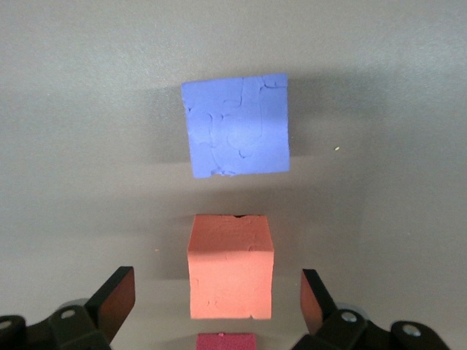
**Question:** Width of the orange block seen at <230, 270> please.
[A] 0.113 m
[B] 0.060 m
**Answer:** [B]

**Question:** What is the Euclidean distance between the orange block seen at <230, 270> and the purple-blue cube seen at <237, 125>?
[A] 0.052 m
[B] 0.102 m
[C] 0.389 m
[D] 0.199 m
**Answer:** [B]

**Question:** What's the depth of the purple-blue cube seen at <237, 125> in this frame?
[A] 0.170 m
[B] 0.336 m
[C] 0.086 m
[D] 0.043 m
**Answer:** [A]

